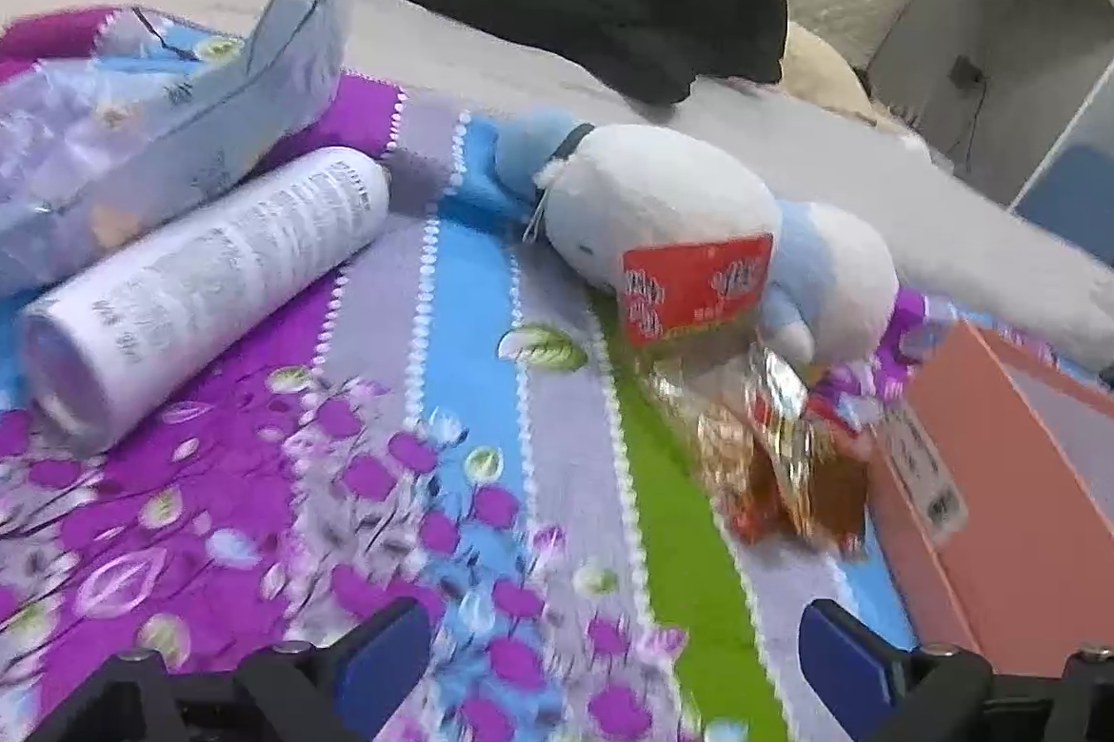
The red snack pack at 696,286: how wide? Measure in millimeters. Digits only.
47
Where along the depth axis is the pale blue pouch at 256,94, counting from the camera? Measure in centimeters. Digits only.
21.7
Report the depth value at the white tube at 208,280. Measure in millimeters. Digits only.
225
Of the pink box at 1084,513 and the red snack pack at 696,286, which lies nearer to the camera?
pink box
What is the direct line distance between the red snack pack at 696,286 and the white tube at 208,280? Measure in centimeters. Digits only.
22.7
